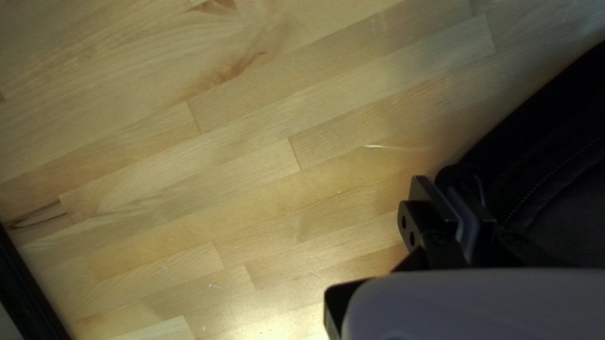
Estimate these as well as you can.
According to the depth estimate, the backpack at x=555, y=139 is 8.9 inches from the camera.
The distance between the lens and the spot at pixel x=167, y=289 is 11.7 inches.
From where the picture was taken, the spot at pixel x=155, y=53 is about 9.9 inches away.
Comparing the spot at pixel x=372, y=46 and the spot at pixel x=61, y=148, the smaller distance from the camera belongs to the spot at pixel x=372, y=46.
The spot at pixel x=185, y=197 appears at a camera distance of 10.9 inches.
